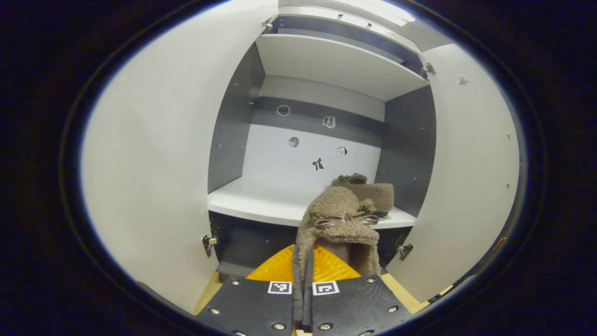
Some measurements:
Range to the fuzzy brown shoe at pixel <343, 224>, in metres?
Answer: Seen from the camera, the fuzzy brown shoe at pixel <343, 224> lies at a depth of 0.127 m.
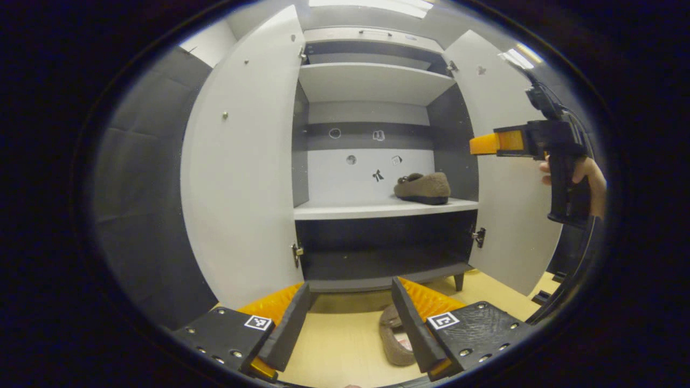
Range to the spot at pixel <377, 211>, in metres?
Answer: Seen from the camera, the spot at pixel <377, 211> lies at a depth of 0.340 m.
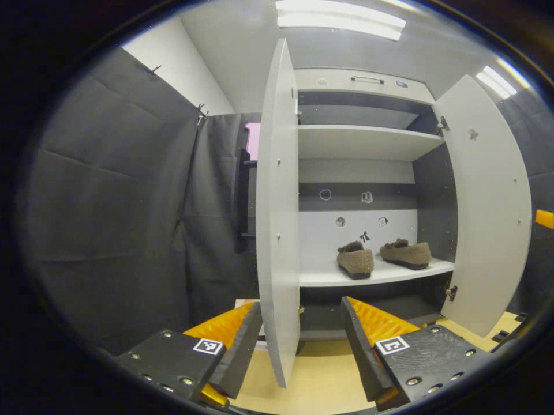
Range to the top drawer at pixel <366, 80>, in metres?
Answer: Seen from the camera, the top drawer at pixel <366, 80> lies at a depth of 0.433 m.
